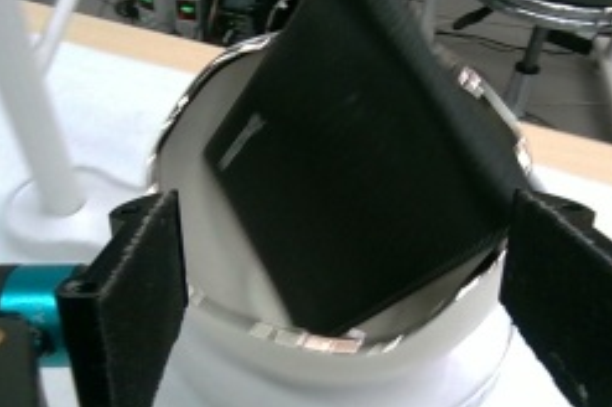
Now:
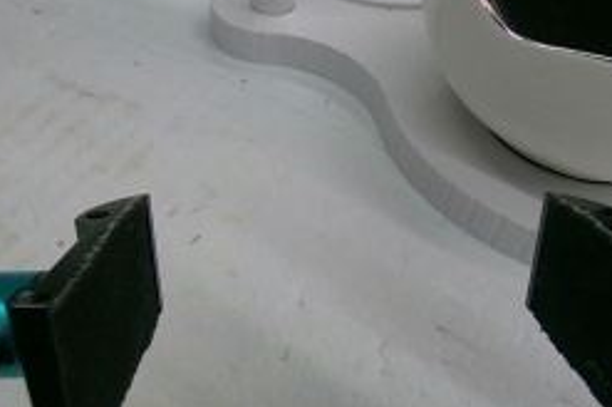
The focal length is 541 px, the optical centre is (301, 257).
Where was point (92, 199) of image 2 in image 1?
out of view
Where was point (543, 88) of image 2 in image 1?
[231, 337]
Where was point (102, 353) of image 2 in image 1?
on the gripper
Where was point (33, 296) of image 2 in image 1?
on the gripper
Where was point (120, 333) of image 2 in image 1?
on the gripper
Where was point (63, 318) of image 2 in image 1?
on the gripper
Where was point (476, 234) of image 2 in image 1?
out of view
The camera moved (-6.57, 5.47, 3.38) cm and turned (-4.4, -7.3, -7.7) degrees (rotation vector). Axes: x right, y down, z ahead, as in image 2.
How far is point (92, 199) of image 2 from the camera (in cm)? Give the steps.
Match in image 1: out of view, so can't triangulate
Depth by eye ≈ 18.9 cm
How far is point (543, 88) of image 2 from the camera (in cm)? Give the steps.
Match in image 1: (231, 337)
Lens distortion: small
With the camera's turn undone = (231, 337) rotated by (4.4, 7.3, 7.7) degrees = (293, 289)
Parallax in x = 293 - 543 = -250 px
Pixels from centre = 293 - 301 = -8 px
Depth = (focal length * move right - pixels from centre * move ahead) / parallax = (541 * (-6.57) - (-8) * 3.38) / (-250) = (-3554.37 - (-27.04)) / (-250) = -3527.33 / (-250) = 14.1 cm
